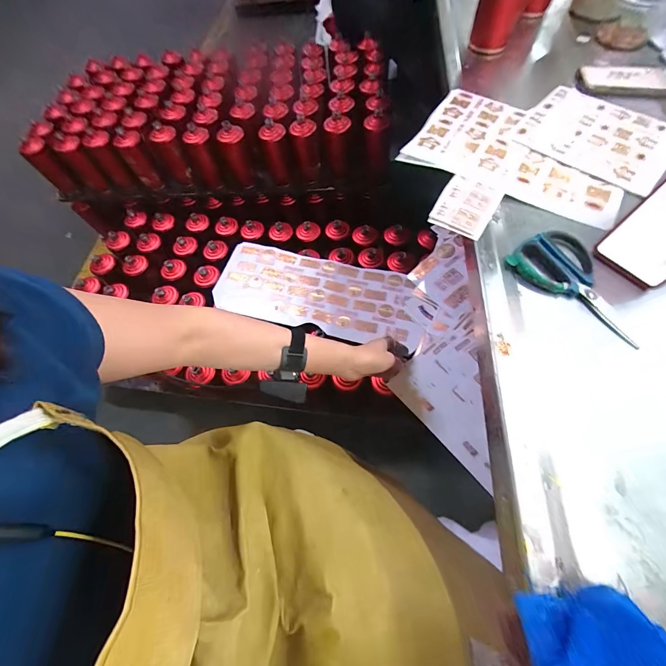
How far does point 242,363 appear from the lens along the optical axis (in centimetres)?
41.6

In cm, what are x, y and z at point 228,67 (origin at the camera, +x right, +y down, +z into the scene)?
(-34.3, -86.8, 102.8)

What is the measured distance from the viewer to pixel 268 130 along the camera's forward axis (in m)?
0.91

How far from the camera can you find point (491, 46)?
67.9cm

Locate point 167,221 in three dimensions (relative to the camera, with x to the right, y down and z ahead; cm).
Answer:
(-55.3, -37.4, 104.8)

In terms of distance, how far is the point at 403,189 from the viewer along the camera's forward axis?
111.5 centimetres

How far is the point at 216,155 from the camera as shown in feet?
3.29

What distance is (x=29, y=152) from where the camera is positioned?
101.5cm

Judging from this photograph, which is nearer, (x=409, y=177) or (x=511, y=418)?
(x=511, y=418)

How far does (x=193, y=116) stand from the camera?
0.94m

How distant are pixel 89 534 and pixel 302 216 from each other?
1.14m

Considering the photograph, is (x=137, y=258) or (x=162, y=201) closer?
(x=137, y=258)

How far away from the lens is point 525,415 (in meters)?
0.31

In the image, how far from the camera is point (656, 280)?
0.36 meters

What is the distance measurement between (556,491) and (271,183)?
1.13m

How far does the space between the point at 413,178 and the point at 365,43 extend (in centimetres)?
56.4

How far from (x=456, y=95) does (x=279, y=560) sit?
776 millimetres

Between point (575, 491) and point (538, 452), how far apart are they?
4.2 cm

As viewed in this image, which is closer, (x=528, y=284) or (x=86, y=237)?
(x=528, y=284)

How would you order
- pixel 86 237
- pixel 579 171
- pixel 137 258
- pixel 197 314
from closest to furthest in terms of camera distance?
pixel 197 314 → pixel 579 171 → pixel 137 258 → pixel 86 237

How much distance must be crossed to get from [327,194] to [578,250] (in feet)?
2.92

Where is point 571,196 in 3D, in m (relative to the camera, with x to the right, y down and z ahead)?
(0.339, -0.194, 0.446)

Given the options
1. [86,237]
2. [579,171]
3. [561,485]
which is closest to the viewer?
[561,485]
